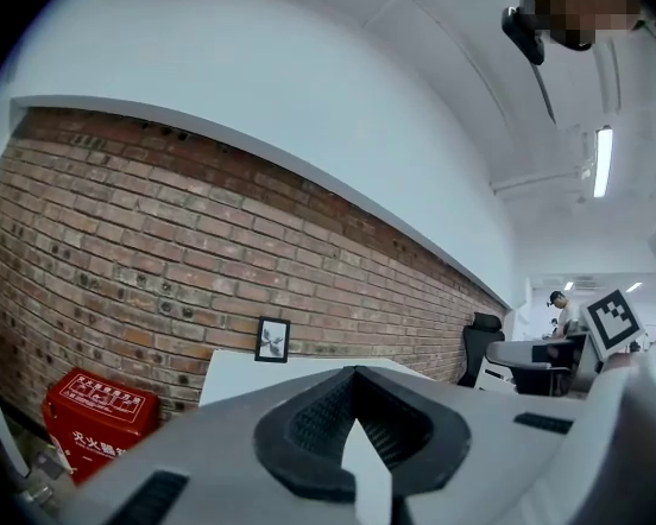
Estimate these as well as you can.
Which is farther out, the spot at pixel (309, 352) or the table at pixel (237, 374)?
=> spot at pixel (309, 352)
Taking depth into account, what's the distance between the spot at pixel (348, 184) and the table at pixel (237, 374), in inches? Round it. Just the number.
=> 28
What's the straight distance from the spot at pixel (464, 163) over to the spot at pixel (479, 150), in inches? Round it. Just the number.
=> 35
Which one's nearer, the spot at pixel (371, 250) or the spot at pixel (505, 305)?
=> spot at pixel (371, 250)
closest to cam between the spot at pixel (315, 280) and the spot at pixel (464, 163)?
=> spot at pixel (315, 280)
